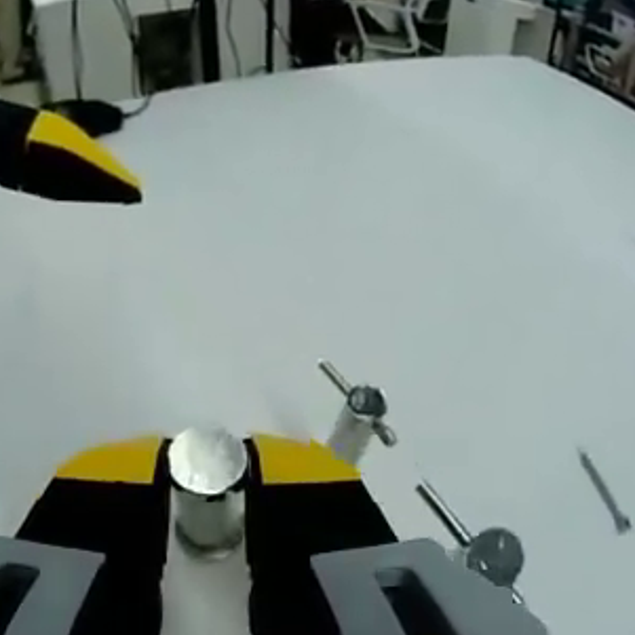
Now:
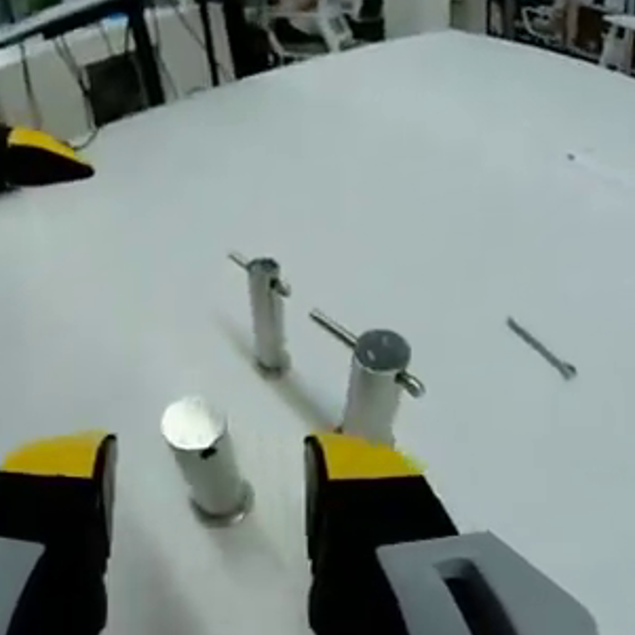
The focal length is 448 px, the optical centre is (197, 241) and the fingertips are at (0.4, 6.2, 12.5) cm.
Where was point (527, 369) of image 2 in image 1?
[589, 514]
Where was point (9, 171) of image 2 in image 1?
[23, 174]
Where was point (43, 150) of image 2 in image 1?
[68, 153]
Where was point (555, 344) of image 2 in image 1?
[617, 489]
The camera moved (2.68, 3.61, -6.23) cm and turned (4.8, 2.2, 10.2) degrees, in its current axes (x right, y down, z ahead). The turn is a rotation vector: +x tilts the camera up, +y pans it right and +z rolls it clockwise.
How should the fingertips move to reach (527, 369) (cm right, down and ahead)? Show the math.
Same point in image 1: (589, 514)
Lens distortion: too large to triangulate
Depth ≈ 16.9 cm
Right of the camera ≈ 16.2 cm
Down from the camera ≈ 6.3 cm
Offset = (right, down, depth) - fingertips = (16.2, 6.3, 16.9) - (0.4, 6.2, 12.5) = (15.8, 0.1, 4.4) cm
Between the fingers? no
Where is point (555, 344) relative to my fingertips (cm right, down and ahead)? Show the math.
Same point in image 1: (617, 489)
Lens distortion: too large to triangulate
Depth ≈ 17.4 cm
Right of the camera ≈ 18.8 cm
Down from the camera ≈ 5.4 cm
Offset = (right, down, depth) - fingertips = (18.8, 5.4, 17.4) - (0.4, 6.2, 12.5) = (18.4, -0.8, 4.9) cm
Between the fingers? no
